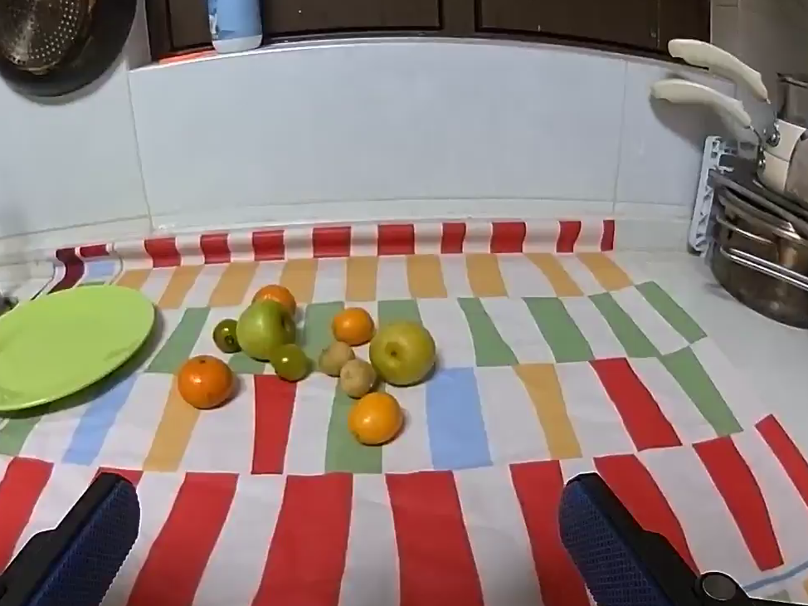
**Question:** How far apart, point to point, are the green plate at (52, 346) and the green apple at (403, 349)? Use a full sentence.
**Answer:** Taking depth into account, the green plate at (52, 346) and the green apple at (403, 349) are 34.7 cm apart.

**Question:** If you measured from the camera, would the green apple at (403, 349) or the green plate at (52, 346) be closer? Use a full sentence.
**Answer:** Of the green apple at (403, 349) and the green plate at (52, 346), the one in front from the camera's view is the green apple.

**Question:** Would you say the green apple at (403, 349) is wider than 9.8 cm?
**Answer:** No.

